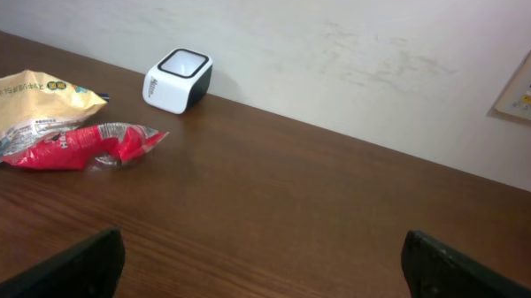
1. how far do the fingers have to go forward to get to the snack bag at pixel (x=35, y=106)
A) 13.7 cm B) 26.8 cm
B) 26.8 cm
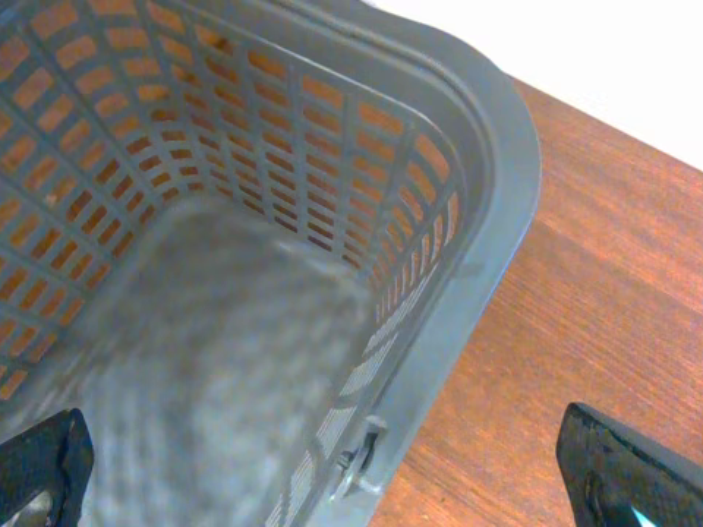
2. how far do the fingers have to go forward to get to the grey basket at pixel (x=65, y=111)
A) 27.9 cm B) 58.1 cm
A) 27.9 cm
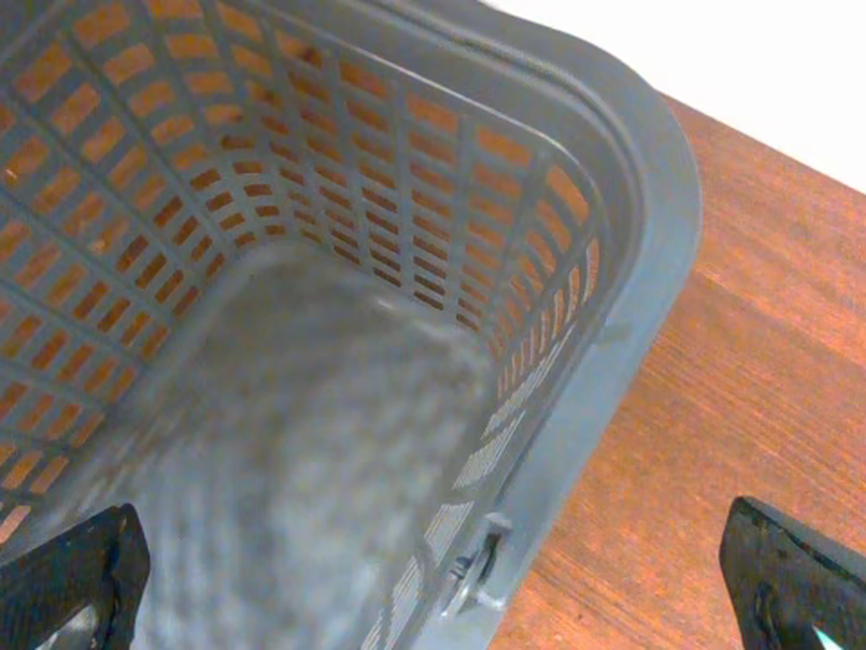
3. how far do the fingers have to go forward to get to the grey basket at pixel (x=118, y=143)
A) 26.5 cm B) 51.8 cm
A) 26.5 cm
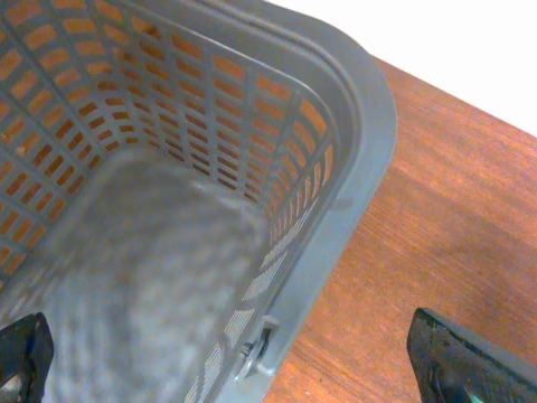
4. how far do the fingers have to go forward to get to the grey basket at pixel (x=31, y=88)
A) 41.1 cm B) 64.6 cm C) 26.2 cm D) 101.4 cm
C) 26.2 cm
